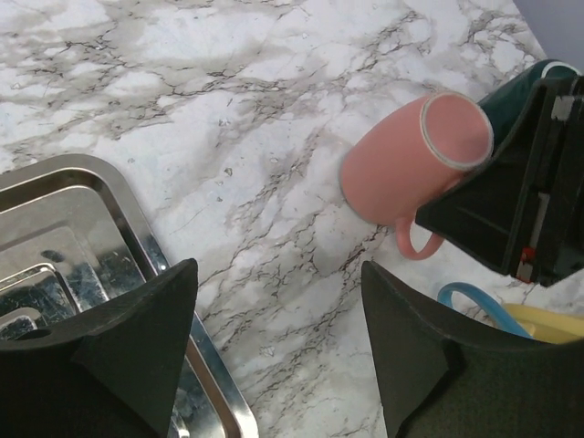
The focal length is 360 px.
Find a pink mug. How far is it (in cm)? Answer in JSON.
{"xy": [422, 148], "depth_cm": 22.7}
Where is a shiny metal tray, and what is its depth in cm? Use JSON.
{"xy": [78, 244], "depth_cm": 24.8}
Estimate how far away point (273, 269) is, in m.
0.286
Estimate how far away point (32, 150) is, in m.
0.255
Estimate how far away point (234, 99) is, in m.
0.314
